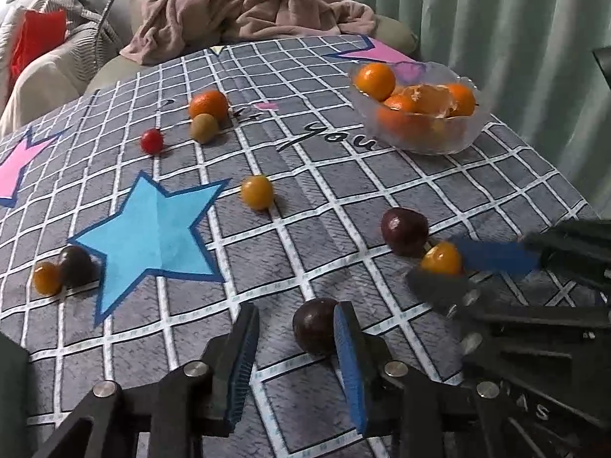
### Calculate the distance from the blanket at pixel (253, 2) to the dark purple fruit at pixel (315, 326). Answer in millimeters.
I'd say 884 mm.

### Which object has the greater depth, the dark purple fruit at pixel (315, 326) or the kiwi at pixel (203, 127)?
I'd go with the kiwi.

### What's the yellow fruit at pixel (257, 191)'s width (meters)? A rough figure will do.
Roughly 0.02 m.

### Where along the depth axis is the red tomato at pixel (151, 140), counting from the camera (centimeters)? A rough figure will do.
It's 24 cm away.

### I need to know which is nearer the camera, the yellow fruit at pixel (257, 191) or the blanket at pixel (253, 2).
The yellow fruit is closest.

